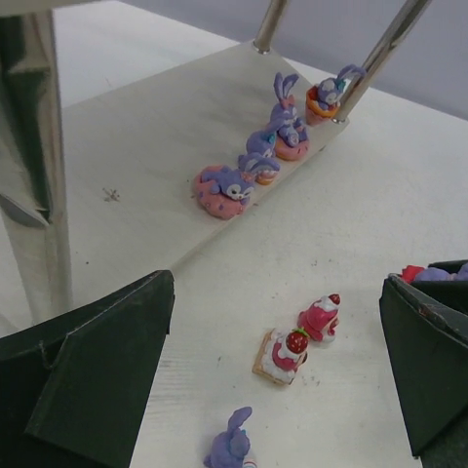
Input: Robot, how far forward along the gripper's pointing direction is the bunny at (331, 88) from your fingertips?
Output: approximately 37.0 cm
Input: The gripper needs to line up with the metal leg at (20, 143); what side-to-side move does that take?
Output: 7.7 cm left
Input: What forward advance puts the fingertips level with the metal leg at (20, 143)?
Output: approximately 1.3 cm
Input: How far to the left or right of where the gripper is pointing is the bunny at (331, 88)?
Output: 5.3 cm right
